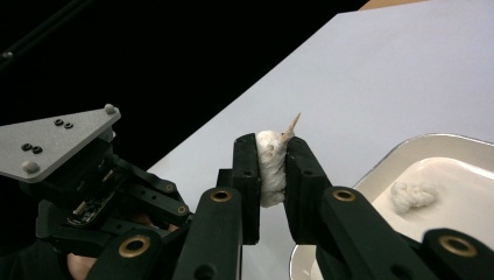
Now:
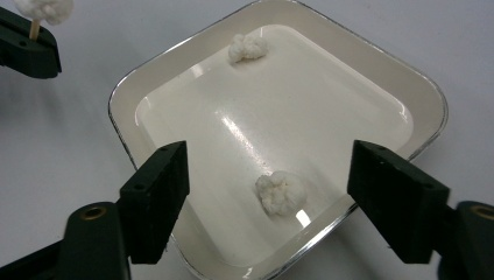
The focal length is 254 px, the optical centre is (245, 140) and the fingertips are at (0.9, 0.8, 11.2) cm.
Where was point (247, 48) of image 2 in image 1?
[416, 197]
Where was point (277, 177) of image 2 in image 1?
out of view
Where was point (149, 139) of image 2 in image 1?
out of view
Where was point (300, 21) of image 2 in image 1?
[465, 153]
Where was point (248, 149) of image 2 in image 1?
out of view
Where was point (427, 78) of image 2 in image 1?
out of view
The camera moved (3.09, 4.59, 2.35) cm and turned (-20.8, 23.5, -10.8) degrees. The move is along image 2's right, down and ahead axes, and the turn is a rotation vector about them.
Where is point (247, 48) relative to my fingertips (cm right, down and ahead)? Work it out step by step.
Match in image 1: (416, 197)
Lens distortion: small
With the camera's turn undone = (416, 197) rotated by (20.8, -23.5, 10.8) degrees = (286, 118)
Disparity in y = 118 − 48 = 70 px
Pixels from centre = 118 − 140 = -22 px
Depth = (focal length × move down − pixels from centre × move ahead) / disparity = (254 × 4.59 − (-22) × 2.35) / 70 = (1165.86 − (-51.7)) / 70 = 1217.56 / 70 = 17.4 cm
Right of the camera = (x − centre x) × depth / focal length = (247 − 245) × 17.4 / 254 = 0.1 cm
Down from the camera = (y − centre y) × depth / focal length = (48 − 140) × 17.4 / 254 = -6.3 cm
Offset = (right, down, depth) − fingertips = (0.1, -6.3, 17.4) − (0.9, 0.8, 11.2) = (-0.8, -7.1, 6.2) cm
Would closing now pinch that exact spot? no
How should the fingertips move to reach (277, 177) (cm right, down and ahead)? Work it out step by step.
Match in image 1: out of view, so can't triangulate
Depth by eye ≈ 12.0 cm
Right of the camera = (x − centre x) × depth / focal length = (277 − 245) × 12.0 / 254 = 1.5 cm
Down from the camera = (y − centre y) × depth / focal length = (177 − 140) × 12.0 / 254 = 1.7 cm
Offset = (right, down, depth) − fingertips = (1.5, 1.7, 12.0) − (0.9, 0.8, 11.2) = (0.6, 0.9, 0.8) cm
Would closing now pinch that exact spot? maybe
